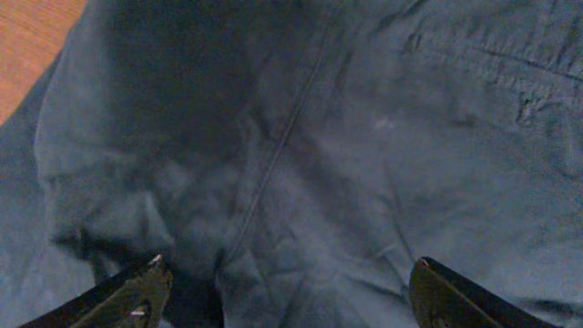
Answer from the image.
Which way is the fabric seen at (296, 144) from the fingertips, left or right, and how far? Tell me briefly.

I'd say 0.2 inches right.

From this vantage point, how far off is the fabric seen at (296, 144)? Tell me briefly.

7.8 inches from the camera.

